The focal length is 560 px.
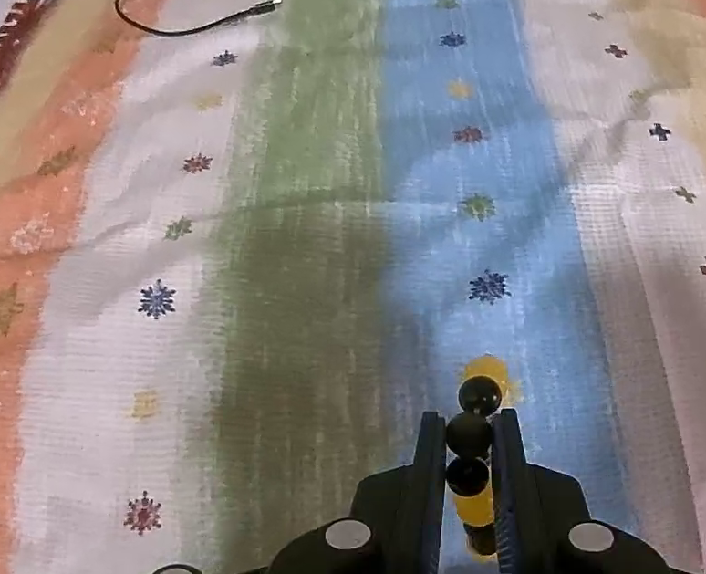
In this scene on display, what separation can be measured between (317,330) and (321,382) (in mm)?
29

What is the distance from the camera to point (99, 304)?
1.040ft

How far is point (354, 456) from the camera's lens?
261mm

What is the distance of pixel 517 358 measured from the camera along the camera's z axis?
27.9cm

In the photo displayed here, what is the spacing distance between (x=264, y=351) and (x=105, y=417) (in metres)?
0.10

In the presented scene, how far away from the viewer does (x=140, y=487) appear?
260mm

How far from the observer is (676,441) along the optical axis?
0.24 m

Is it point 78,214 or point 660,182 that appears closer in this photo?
point 660,182

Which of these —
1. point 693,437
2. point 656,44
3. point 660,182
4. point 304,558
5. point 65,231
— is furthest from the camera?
point 656,44

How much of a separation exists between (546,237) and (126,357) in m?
0.25

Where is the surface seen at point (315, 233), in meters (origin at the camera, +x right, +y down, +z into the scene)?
(-0.023, -0.031, 0.330)

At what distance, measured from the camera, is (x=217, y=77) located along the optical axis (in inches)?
16.62

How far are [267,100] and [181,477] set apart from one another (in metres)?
0.27

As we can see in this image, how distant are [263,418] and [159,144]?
228 millimetres

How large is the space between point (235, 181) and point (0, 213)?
0.20m

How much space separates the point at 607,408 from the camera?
258 mm

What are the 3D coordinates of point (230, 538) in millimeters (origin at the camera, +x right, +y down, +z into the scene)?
(-62, 117, 243)

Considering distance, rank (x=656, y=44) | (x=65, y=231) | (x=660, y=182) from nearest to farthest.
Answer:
(x=660, y=182), (x=65, y=231), (x=656, y=44)

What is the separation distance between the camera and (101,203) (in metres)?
0.37

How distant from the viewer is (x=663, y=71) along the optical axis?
0.38 metres

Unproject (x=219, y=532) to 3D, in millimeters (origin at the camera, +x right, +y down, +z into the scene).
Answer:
(-68, 115, 245)

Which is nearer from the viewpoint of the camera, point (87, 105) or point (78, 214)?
point (78, 214)

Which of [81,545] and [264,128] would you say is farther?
[264,128]
